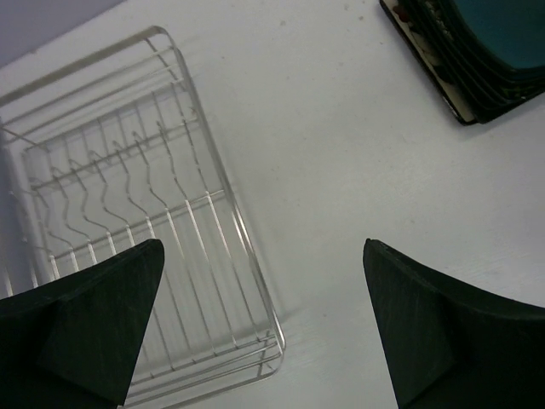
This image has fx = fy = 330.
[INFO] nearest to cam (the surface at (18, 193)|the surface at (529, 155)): The surface at (529, 155)
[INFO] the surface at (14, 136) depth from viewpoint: 50.2 cm
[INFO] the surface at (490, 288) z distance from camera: 39.3 cm
